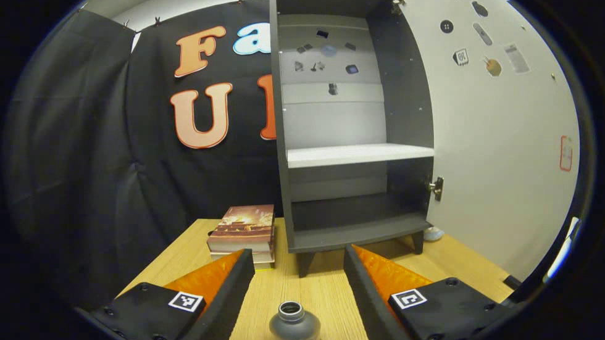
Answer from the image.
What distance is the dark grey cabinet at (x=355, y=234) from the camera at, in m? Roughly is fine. It's 0.41 m away.
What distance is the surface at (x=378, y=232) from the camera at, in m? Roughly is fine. It's 0.40 m away.
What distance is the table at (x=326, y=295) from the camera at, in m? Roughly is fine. It's 0.36 m away.
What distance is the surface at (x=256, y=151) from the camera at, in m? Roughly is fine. It's 0.81 m away.
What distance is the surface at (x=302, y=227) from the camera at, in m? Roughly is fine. It's 0.47 m away.
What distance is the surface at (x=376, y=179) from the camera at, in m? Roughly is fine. It's 0.64 m away.
